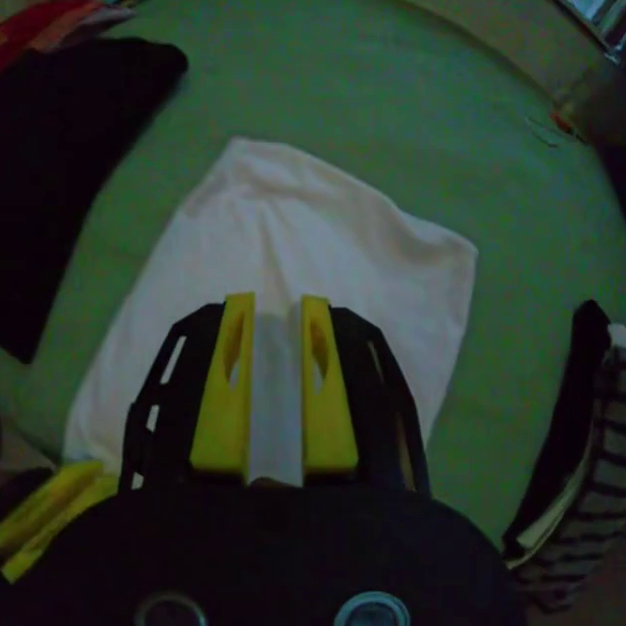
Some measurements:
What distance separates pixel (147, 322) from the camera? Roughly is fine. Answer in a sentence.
Pixel (147, 322) sits 0.25 metres from the camera.
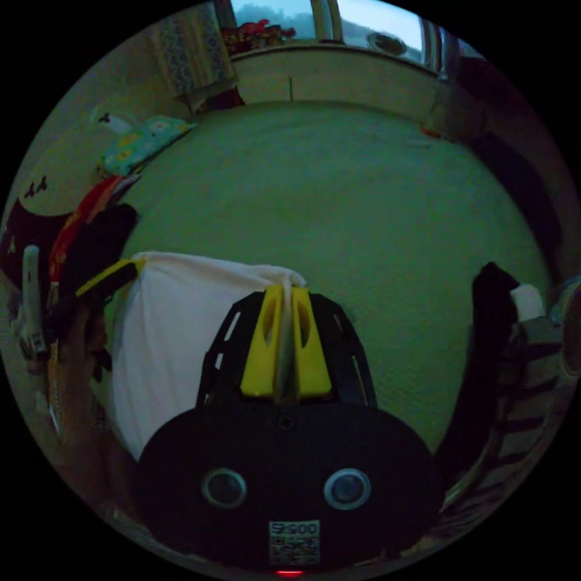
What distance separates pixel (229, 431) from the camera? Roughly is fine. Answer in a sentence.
Pixel (229, 431) sits 0.04 metres from the camera.
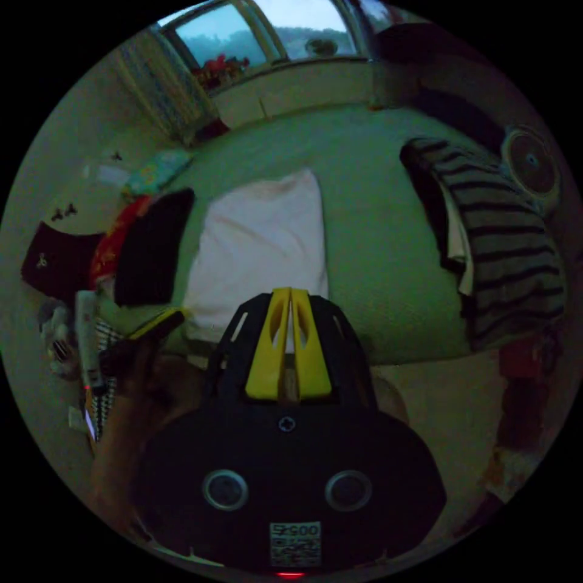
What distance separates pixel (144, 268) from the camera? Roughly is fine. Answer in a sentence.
Pixel (144, 268) sits 0.48 metres from the camera.
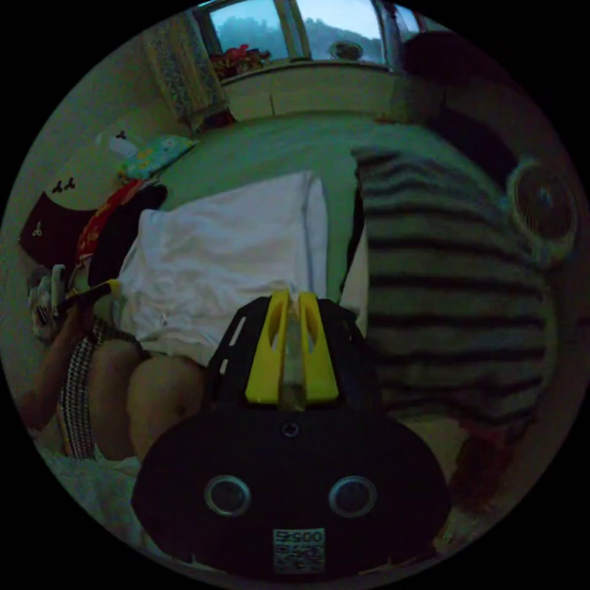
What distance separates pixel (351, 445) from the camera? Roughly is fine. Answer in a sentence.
Pixel (351, 445) sits 0.04 metres from the camera.
